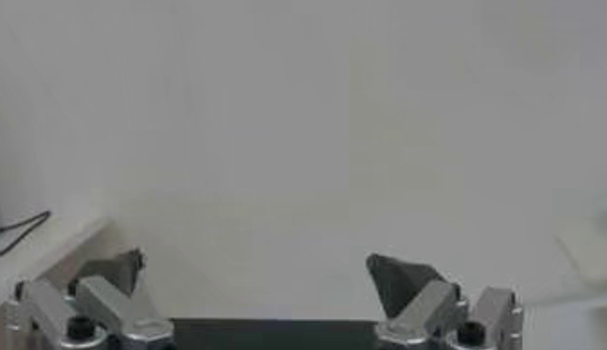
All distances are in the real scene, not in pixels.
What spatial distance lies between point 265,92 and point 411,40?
0.569 feet

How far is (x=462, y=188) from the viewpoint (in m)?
0.689

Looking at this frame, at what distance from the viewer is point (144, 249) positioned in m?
0.741

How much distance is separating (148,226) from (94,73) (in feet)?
0.663

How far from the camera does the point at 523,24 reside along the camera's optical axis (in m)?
0.644

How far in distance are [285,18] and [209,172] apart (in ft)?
0.665

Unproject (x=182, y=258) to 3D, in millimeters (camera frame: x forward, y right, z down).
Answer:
(739, -151, 104)

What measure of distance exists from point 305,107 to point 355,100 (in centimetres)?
5.8

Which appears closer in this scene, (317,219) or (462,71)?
(462,71)

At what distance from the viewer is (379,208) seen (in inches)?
27.67

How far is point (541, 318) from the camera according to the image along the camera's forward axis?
0.678 meters

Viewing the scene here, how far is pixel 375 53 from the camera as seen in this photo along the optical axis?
0.665 metres

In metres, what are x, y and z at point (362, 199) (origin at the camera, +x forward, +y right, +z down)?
(0.702, 0.066, 0.027)

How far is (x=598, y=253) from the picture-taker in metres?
0.343

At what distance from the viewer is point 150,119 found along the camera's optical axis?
0.707m

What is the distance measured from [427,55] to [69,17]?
430 millimetres

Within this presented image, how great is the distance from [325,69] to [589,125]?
0.286 metres

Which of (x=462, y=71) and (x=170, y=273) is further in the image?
(x=170, y=273)

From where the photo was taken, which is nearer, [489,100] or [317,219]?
[489,100]

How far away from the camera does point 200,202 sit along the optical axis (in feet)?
2.369

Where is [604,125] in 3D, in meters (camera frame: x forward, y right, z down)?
(0.659, 0.315, -0.054)
